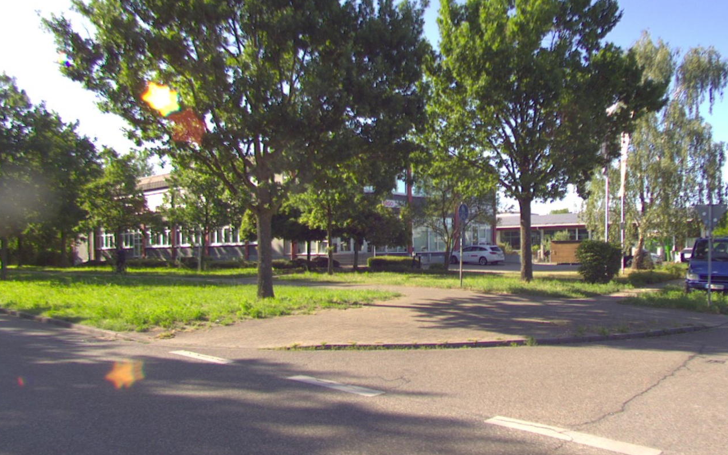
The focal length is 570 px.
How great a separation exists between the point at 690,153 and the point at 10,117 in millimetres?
36488

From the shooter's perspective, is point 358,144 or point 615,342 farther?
point 358,144

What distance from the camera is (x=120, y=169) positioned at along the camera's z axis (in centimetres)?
4446

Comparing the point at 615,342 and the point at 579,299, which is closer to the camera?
the point at 615,342

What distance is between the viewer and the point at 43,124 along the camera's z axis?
31088 mm

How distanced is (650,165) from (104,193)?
3687 cm

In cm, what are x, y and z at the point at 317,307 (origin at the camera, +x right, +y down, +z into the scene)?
(-117, 203, 1507)

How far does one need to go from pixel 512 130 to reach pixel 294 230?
15909 mm

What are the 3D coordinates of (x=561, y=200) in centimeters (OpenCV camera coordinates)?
(725, -95, 2039)

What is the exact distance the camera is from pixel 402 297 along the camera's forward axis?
1735 cm

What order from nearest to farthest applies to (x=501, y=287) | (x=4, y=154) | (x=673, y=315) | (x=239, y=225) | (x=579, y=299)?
(x=673, y=315) < (x=579, y=299) < (x=501, y=287) < (x=4, y=154) < (x=239, y=225)

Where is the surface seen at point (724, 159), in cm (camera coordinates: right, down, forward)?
(1815, -335, 2744)

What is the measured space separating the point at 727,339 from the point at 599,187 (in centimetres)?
2274

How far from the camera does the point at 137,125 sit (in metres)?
14.3

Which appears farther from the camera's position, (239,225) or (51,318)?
(239,225)

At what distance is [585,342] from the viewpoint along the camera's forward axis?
9555 millimetres

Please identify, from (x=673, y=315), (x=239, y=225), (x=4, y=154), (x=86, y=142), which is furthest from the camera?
(x=86, y=142)

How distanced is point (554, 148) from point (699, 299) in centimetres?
678

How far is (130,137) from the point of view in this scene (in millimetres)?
14794

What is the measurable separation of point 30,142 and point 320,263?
17.0 m

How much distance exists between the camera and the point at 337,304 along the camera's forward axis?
15654mm

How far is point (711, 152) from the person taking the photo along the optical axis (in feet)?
93.4

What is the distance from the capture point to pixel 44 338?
11.7 m
